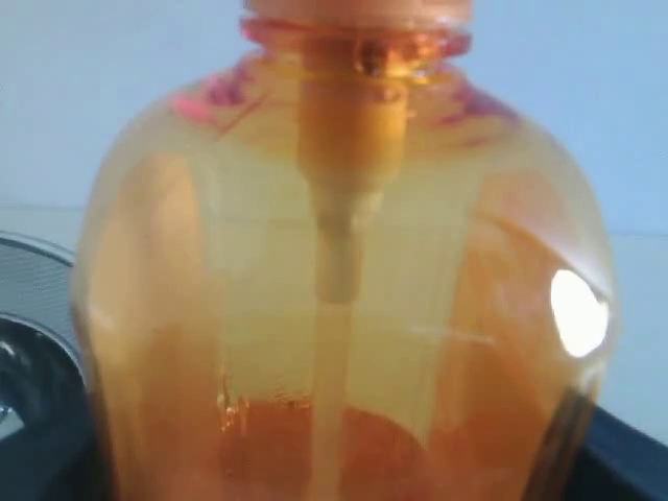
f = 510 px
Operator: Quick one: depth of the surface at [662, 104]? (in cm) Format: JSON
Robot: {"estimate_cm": 45.6}
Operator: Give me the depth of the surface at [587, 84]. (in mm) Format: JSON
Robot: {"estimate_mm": 438}
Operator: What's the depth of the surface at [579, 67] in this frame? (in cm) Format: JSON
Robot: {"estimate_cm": 42.9}
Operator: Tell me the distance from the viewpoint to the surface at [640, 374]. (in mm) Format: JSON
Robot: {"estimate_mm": 342}
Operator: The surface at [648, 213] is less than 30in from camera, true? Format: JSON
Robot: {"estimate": true}
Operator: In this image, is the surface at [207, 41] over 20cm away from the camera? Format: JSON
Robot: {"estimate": true}
